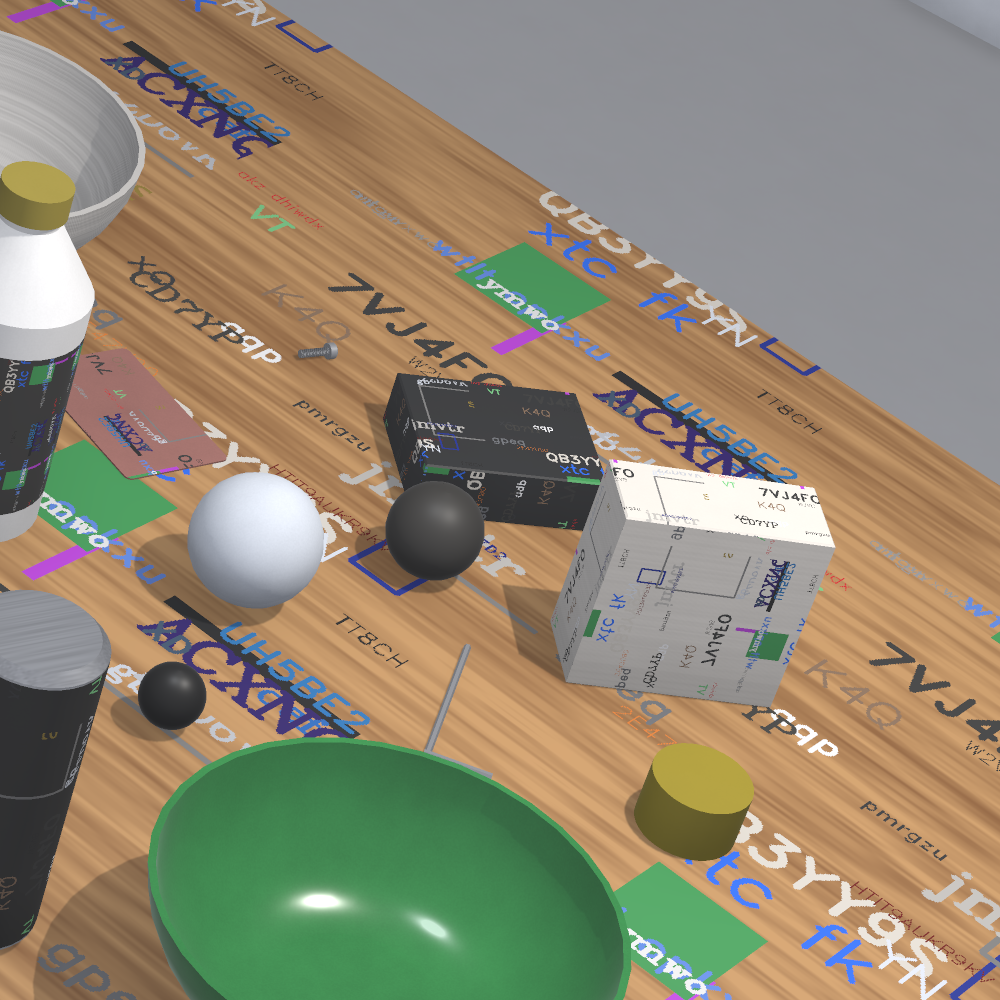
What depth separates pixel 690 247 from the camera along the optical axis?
12.646 feet

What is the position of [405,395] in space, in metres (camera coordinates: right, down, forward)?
(-0.042, -0.047, 1.759)

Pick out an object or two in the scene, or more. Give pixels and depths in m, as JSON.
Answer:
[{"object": "cylinder", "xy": [693, 801], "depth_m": 1.582}, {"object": "card", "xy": [135, 418], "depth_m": 1.732}]

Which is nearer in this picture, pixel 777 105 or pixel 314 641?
pixel 314 641

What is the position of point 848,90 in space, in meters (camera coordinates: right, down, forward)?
(0.374, -0.439, 4.220)

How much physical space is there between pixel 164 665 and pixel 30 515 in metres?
0.12

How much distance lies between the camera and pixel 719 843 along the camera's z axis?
62.66 inches

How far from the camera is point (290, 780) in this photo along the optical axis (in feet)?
4.91

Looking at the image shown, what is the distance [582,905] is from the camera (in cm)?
148.3

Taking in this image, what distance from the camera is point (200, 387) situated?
5.799 feet

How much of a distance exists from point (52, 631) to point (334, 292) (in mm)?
513

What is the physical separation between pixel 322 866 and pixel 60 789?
14.4 centimetres

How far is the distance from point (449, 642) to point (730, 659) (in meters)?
0.12

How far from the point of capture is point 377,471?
1.75 m

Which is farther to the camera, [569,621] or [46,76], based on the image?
[46,76]

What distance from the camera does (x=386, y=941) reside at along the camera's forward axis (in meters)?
1.49

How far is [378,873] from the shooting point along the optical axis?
1.51m

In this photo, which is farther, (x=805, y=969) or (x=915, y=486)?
(x=915, y=486)
